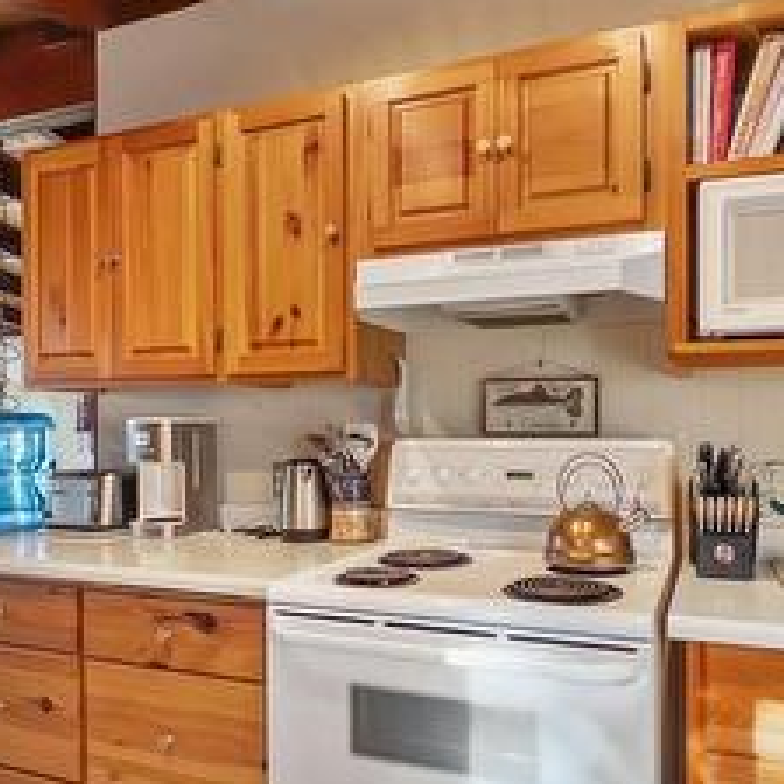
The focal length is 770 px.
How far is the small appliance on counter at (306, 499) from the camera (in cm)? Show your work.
Endpoints: (303, 456), (303, 541)
Physical span ≈ 24.6 cm
Span in pixels = 541 - 456 = 85 px
Depth = focal length · physical span / span in pixels = 770 · 24.6 / 85 = 222.8 cm
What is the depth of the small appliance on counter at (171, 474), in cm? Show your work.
Endpoints: (172, 417), (172, 532)
Physical span ≈ 36.1 cm
Span in pixels = 532 - 417 = 115 px
Depth = focal length · physical span / span in pixels = 770 · 36.1 / 115 = 241.7 cm
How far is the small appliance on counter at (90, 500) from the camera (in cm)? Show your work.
Endpoints: (47, 499), (134, 499)
Physical span ≈ 27.3 cm
Span in pixels = 134 - 47 = 87 px
Depth = focal length · physical span / span in pixels = 770 · 27.3 / 87 = 241.6 cm
